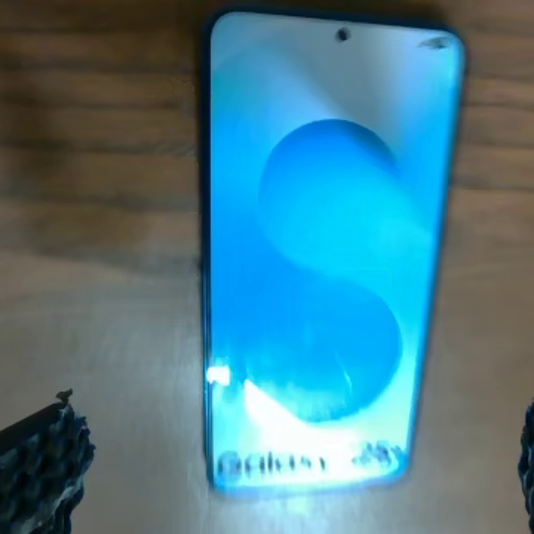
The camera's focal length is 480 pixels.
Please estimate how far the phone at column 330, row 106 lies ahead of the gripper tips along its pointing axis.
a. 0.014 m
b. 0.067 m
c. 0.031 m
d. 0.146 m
b.
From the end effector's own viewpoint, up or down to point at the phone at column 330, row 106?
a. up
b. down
a.
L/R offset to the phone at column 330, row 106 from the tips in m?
0.006 m to the right
